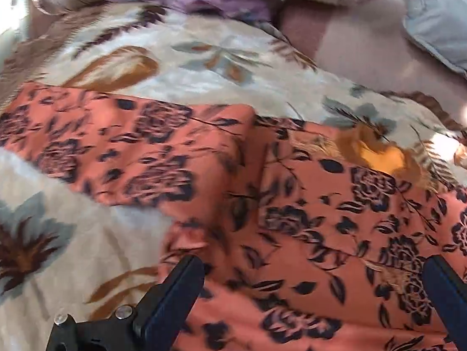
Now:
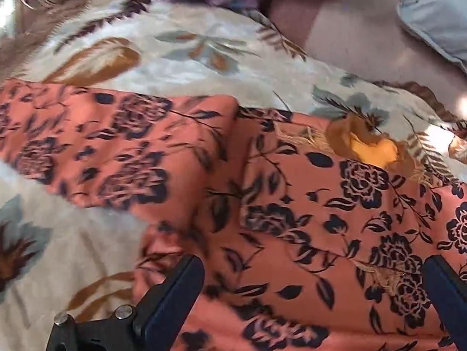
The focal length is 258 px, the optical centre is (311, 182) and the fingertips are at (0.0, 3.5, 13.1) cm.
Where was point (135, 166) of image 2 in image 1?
[160, 167]
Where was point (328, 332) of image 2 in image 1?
[340, 324]
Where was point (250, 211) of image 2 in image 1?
[268, 212]
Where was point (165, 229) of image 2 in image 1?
[192, 226]
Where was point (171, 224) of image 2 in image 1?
[199, 221]
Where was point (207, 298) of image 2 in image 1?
[229, 291]
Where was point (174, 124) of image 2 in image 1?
[195, 130]
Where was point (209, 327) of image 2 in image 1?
[230, 319]
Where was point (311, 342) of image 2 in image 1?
[325, 333]
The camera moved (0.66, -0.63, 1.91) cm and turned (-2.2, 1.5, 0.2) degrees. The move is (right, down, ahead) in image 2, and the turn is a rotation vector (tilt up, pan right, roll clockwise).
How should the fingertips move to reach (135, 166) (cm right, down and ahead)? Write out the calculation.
In image 1: (160, 167)
Lens distortion: too large to triangulate
Depth by eye ≈ 17.3 cm
Right of the camera ≈ -14.3 cm
Down from the camera ≈ -1.3 cm
Offset = (right, down, depth) - fingertips = (-14.3, -1.3, 17.3) - (0.0, 3.5, 13.1) = (-14.3, -4.8, 4.2) cm
Between the fingers? no
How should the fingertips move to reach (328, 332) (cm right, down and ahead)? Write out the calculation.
In image 1: (340, 324)
Lens distortion: too large to triangulate
Depth by eye ≈ 17.5 cm
Right of the camera ≈ 1.3 cm
Down from the camera ≈ 11.6 cm
Offset = (right, down, depth) - fingertips = (1.3, 11.6, 17.5) - (0.0, 3.5, 13.1) = (1.3, 8.1, 4.4) cm
Between the fingers? no
